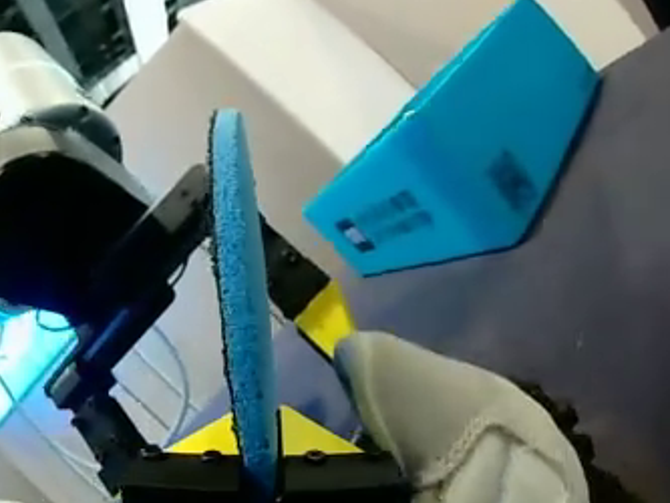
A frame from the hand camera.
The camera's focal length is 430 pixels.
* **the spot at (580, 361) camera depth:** 18.9 centimetres
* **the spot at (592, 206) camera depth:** 28.0 centimetres
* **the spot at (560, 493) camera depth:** 8.1 centimetres
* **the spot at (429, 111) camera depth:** 32.4 centimetres
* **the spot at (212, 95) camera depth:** 163.5 centimetres
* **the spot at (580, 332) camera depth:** 20.4 centimetres
